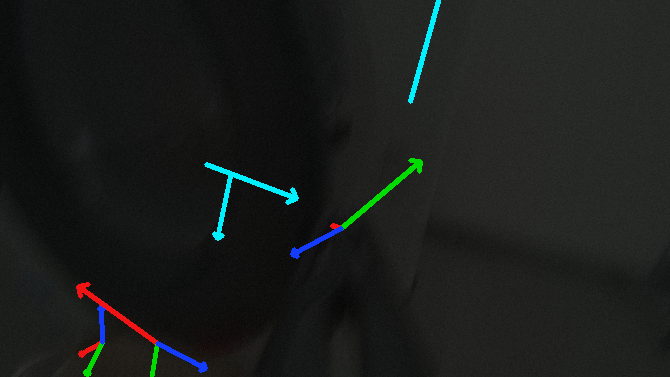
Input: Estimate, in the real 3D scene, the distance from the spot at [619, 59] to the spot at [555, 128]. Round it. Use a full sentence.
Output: The vector from the spot at [619, 59] to the spot at [555, 128] has a length of 16 centimetres.
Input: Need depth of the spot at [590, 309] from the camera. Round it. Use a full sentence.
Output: The depth of the spot at [590, 309] is 83 centimetres.
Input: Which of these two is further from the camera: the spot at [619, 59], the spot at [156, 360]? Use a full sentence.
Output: Depth comparison of the spot at [619, 59] and the spot at [156, 360]: the farther is the spot at [619, 59].
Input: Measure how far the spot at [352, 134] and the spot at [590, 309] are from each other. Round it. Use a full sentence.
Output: distance from the spot at [352, 134] to the spot at [590, 309] is roughly 81 centimetres
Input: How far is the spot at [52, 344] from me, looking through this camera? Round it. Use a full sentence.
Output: The camera is separated from the spot at [52, 344] by 59 centimetres.
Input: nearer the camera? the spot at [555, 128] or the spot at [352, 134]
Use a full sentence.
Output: Measured from the camera, the closer of the spot at [555, 128] and the spot at [352, 134] is the spot at [352, 134].
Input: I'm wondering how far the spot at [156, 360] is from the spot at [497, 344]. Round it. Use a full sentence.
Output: From the spot at [497, 344] to the spot at [156, 360] it is 60 centimetres.
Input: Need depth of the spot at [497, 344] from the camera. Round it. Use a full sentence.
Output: The depth of the spot at [497, 344] is 71 centimetres.
